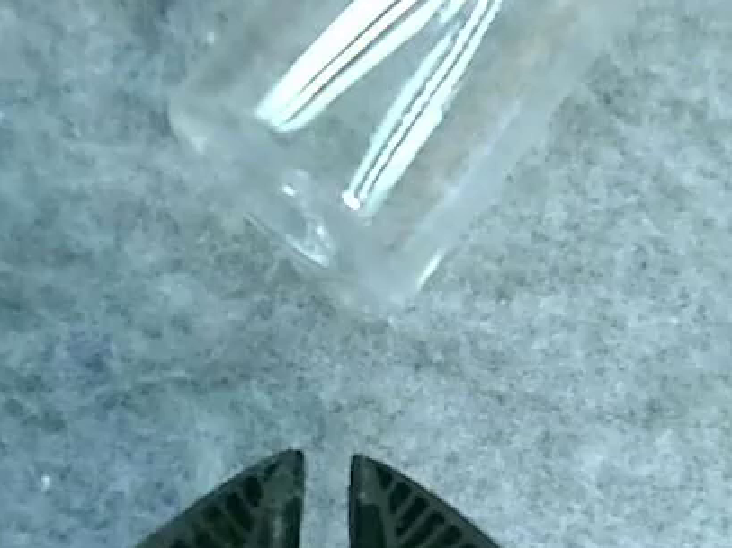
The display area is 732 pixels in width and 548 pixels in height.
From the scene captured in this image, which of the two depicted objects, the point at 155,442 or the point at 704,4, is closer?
the point at 155,442

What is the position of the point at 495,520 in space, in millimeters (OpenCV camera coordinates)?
(21, 40, 130)

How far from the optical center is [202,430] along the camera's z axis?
0.123 m

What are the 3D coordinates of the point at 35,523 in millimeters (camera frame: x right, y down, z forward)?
(-48, 36, 117)

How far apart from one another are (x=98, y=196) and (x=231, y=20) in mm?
35

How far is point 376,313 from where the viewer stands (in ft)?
0.429

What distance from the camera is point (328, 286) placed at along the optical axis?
13.0cm

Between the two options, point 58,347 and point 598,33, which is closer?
point 58,347

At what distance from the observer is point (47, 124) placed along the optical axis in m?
0.125

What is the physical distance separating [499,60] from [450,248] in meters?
0.034

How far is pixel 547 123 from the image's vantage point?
141mm

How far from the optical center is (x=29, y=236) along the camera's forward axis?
12.2cm

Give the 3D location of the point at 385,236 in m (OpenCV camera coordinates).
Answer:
(0.003, -0.006, 0.133)

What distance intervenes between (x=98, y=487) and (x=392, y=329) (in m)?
0.051

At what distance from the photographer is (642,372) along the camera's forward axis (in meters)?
0.138

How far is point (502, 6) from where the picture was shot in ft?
0.468

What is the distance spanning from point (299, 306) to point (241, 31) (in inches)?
1.77

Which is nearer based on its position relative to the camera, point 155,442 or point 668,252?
point 155,442

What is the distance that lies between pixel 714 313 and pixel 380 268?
0.060 m

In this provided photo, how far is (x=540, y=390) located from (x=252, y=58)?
7.2 cm

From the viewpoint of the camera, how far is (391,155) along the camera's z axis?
0.135 m
